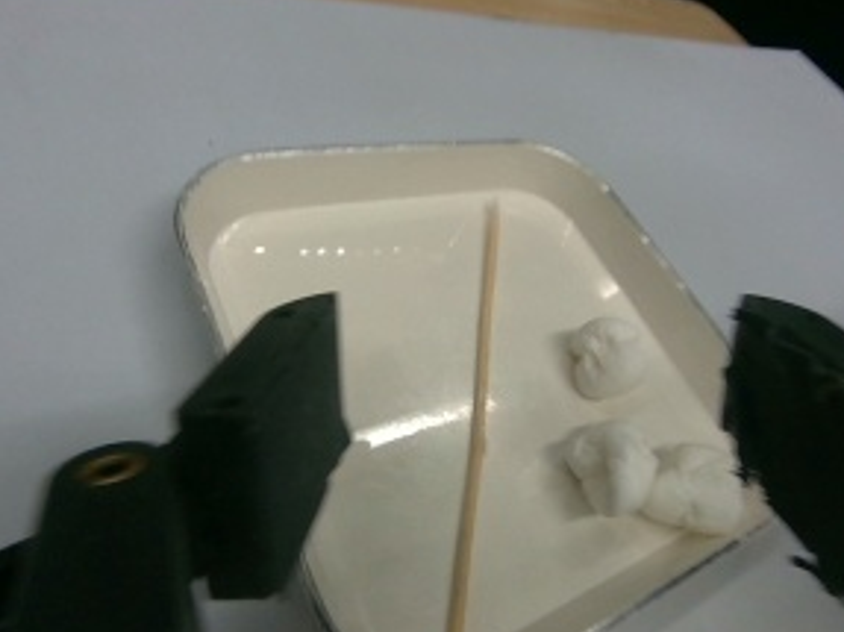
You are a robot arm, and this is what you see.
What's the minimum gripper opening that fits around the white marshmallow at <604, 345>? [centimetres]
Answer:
2.1 cm
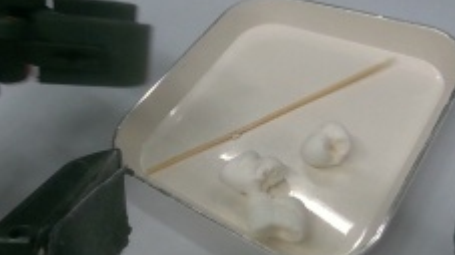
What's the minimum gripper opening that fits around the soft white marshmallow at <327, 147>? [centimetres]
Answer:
2.3 cm
